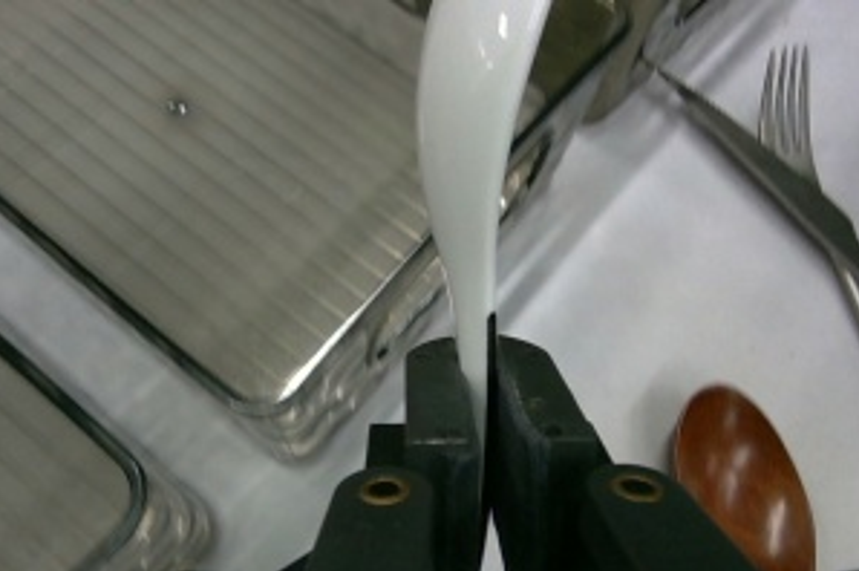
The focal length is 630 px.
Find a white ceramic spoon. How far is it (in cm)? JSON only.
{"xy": [482, 33], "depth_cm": 7.9}
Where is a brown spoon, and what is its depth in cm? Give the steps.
Location: (736, 471)
Endpoints: (686, 408), (814, 553)
Span in the image = sqrt((814 - 686)^2 + (553 - 408)^2) = 193 px
Real span ≈ 5.9 cm
Depth = focal length * real span / span in the image = 630 * 5.9 / 193 = 19.3 cm
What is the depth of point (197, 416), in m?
0.20
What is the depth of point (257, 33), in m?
0.26
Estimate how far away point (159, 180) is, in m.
0.23
